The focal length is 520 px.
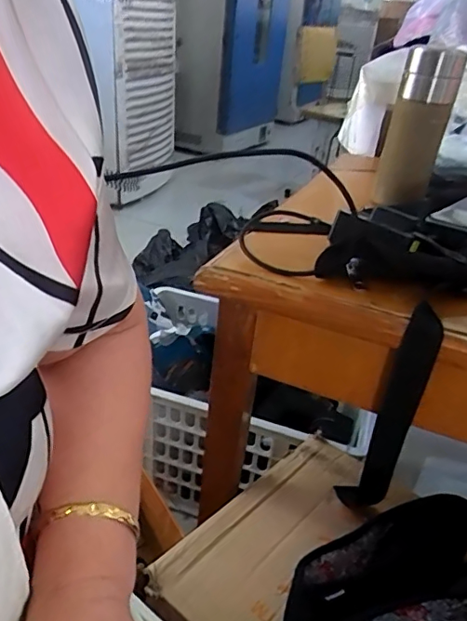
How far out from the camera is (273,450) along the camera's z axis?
0.798 m

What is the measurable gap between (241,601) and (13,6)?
52.0cm

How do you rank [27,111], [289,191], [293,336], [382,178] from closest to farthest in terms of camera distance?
[27,111]
[293,336]
[382,178]
[289,191]

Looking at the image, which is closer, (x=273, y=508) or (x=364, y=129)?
(x=273, y=508)

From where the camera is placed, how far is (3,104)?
0.185 metres

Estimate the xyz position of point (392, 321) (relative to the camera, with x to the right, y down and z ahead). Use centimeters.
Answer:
(13.8, 1.0, 45.8)

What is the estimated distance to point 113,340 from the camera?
0.356 metres

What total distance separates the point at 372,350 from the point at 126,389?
236 mm

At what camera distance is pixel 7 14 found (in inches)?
7.29

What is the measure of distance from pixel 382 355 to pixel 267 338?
0.373ft

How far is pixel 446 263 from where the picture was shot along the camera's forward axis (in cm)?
47.2

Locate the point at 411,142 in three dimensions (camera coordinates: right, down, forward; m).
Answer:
(0.224, -0.211, 0.675)

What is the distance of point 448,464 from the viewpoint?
102.5cm

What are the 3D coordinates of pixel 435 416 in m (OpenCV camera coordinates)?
(0.194, 0.103, 0.499)

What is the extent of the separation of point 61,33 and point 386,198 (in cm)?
58.4

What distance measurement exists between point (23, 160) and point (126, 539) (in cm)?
21.7

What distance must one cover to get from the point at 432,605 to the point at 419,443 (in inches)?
27.54

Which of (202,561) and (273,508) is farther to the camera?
(273,508)

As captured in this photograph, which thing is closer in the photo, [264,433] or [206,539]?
[206,539]

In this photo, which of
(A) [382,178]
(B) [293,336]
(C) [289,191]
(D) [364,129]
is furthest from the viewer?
(C) [289,191]

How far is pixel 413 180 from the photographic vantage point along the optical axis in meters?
0.694

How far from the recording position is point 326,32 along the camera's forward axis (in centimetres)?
249.7

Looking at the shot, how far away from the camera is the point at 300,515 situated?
61.1 cm
